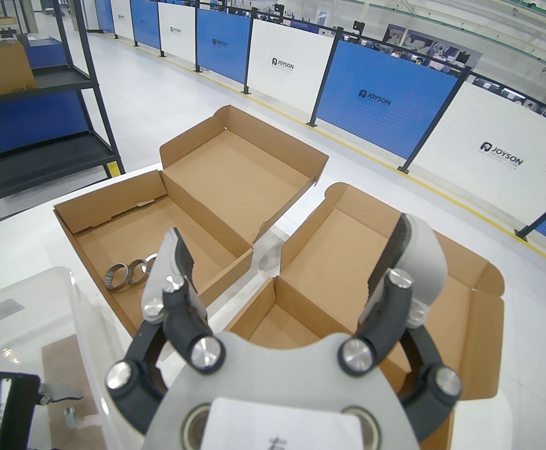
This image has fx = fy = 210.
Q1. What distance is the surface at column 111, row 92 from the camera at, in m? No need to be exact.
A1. 2.69 m

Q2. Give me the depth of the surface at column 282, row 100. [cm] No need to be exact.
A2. 335 cm

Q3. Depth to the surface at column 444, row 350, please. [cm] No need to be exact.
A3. 29 cm

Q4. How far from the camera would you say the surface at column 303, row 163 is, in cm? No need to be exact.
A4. 48 cm

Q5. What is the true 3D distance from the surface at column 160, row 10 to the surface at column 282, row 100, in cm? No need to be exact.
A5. 324 cm

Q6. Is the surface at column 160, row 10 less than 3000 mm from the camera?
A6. No

